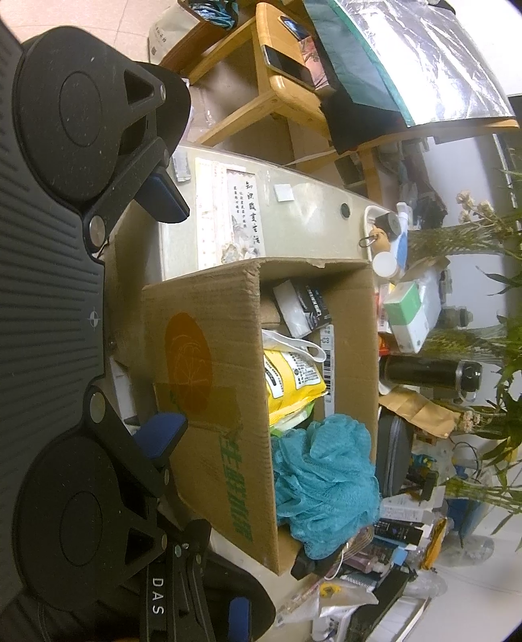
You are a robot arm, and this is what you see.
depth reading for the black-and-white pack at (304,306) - 247 millimetres.
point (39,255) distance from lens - 43 millimetres.
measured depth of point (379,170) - 852 millimetres.
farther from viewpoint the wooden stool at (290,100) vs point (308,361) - The wooden stool at (290,100).
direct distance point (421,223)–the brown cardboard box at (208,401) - 919 millimetres.
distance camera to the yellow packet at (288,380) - 243 millimetres.
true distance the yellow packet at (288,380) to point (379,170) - 909 millimetres.
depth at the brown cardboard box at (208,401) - 211 millimetres.
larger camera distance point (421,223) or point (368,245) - Point (421,223).
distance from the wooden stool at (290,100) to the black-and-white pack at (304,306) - 501 millimetres.
